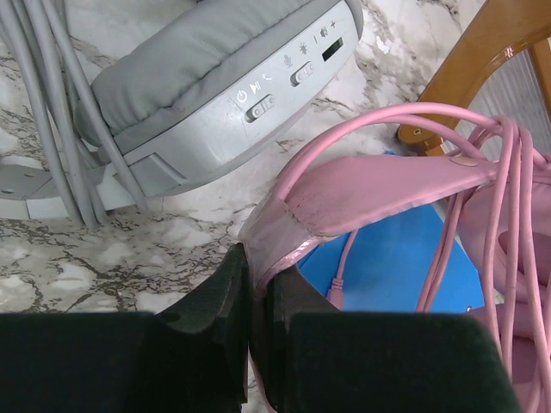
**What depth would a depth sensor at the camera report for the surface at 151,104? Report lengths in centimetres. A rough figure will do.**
10

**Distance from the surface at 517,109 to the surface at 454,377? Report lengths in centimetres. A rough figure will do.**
42

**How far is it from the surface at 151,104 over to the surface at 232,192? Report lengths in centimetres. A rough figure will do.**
12

